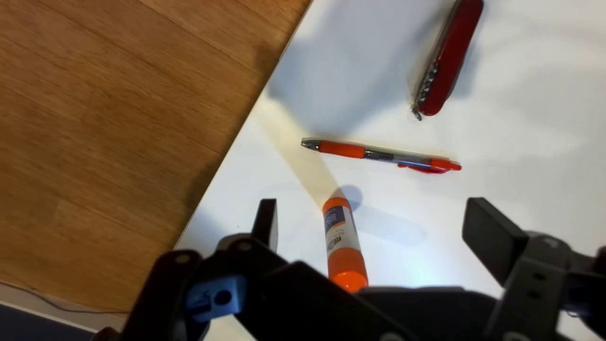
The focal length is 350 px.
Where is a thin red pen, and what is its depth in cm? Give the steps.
Location: (380, 156)
Edge pixels: (301, 144), (461, 169)
Apparent size = sqrt((461 - 301)^2 + (169 - 144)^2) = 162 px
Actual size: about 14.4 cm
Distance from the camera = focal length * actual size / apparent size = 350 * 14.4 / 162 = 31.1 cm
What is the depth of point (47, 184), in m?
1.171
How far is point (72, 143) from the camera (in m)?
1.113
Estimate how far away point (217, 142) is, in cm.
112.5
